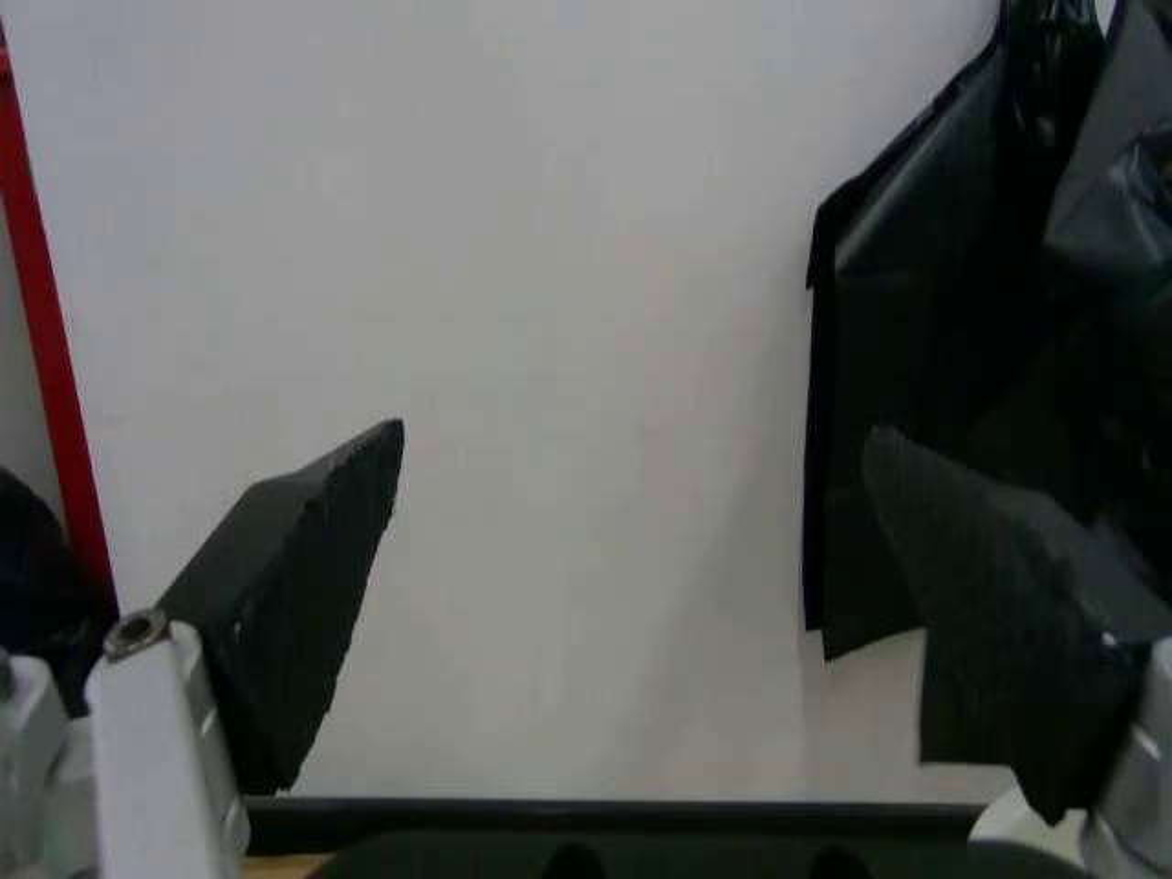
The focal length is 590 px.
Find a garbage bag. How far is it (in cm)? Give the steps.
Location: (929, 306)
Edges: (813, 300), (1041, 344)
Size in the image = sqrt((1041 - 813)^2 + (344 - 300)^2) = 232 px
Physical size ≈ 17.7 cm
Depth = focal length * physical size / size in the image = 590 * 17.7 / 232 = 45.0 cm
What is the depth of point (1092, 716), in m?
0.072
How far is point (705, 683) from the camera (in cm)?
54.9
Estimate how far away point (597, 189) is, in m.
0.457
